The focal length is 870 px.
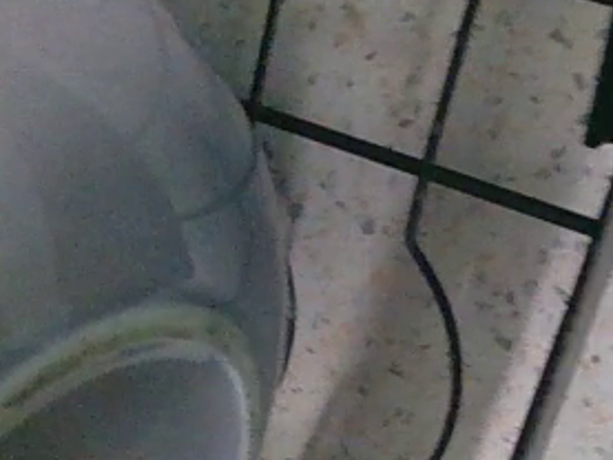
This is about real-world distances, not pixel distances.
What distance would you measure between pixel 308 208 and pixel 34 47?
93 millimetres

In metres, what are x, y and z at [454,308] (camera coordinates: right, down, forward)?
(0.031, 0.016, 0.176)

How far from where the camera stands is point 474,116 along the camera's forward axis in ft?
0.547

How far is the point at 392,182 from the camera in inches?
7.01

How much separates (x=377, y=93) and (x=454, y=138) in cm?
1.9

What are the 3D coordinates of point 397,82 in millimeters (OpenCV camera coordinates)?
(18, -30, 173)

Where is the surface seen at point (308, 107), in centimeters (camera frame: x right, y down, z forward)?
(0.1, -2.6, 18.4)

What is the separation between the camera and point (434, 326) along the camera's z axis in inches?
7.06

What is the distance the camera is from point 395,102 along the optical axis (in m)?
0.174

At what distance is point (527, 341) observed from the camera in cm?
17.0

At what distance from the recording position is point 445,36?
16.6 centimetres

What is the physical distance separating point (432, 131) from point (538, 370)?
5.3cm

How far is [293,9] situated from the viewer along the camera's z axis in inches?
7.14

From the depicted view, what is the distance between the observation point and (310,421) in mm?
199

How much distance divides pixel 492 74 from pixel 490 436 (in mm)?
75

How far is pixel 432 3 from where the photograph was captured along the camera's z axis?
0.546 ft
